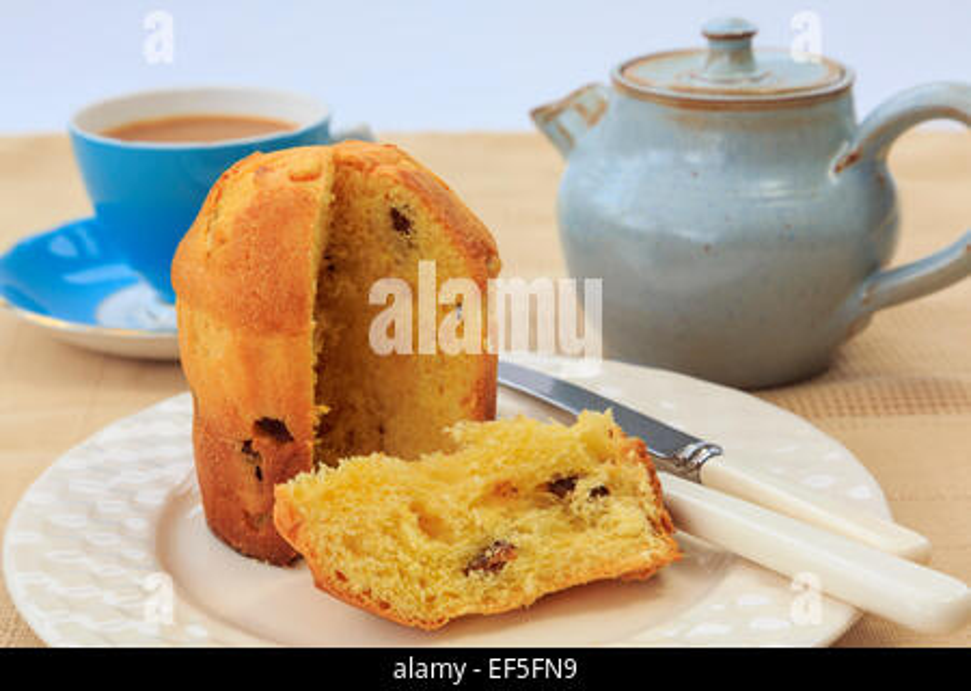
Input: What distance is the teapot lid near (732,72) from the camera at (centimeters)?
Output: 66.6 cm
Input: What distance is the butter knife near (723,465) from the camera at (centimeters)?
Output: 55.8 cm
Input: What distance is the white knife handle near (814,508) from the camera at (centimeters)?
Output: 53.2 cm
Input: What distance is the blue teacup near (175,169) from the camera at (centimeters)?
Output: 71.1 cm
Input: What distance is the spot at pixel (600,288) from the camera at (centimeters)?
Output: 68.4 cm
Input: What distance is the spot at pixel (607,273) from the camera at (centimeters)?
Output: 67.9 cm
